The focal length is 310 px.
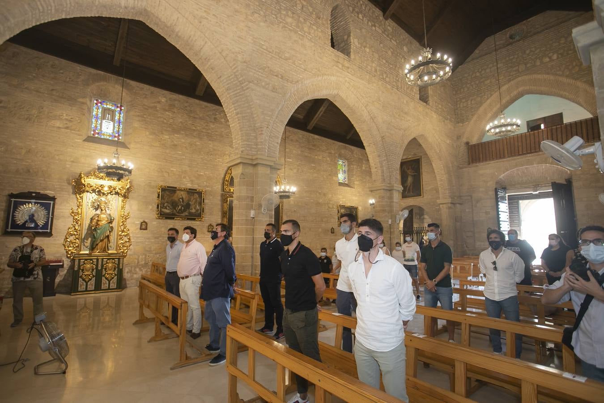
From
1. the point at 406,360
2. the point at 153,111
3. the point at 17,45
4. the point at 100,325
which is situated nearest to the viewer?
the point at 406,360

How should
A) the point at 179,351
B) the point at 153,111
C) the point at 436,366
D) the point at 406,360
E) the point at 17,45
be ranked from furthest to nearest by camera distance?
the point at 153,111 > the point at 17,45 > the point at 179,351 > the point at 436,366 > the point at 406,360

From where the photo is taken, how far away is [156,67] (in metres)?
10.1

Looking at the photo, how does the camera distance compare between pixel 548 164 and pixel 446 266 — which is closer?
pixel 446 266

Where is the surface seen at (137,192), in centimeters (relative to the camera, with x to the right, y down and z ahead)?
(-510, -28, 953)

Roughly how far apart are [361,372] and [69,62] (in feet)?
35.8

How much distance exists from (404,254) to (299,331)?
5766 millimetres

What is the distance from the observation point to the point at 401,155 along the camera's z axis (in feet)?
37.9

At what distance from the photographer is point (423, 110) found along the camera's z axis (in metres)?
13.2

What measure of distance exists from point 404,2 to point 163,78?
9325 mm

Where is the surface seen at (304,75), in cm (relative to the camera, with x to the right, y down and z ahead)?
(7, -354, 863)

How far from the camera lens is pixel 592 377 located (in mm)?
2182

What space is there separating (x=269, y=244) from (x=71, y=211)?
7019mm

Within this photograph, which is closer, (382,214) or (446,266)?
(446,266)

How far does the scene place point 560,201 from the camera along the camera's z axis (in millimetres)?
11812

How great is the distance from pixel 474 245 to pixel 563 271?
33.4 ft

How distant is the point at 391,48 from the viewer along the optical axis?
1198cm

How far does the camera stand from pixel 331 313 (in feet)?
10.4

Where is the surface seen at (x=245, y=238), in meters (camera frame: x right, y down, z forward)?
(-1.30, 0.85, 7.05)

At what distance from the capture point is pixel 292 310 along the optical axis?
274 cm

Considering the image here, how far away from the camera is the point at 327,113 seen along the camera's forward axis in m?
14.5

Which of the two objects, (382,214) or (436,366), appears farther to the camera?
(382,214)

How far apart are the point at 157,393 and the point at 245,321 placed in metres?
1.93
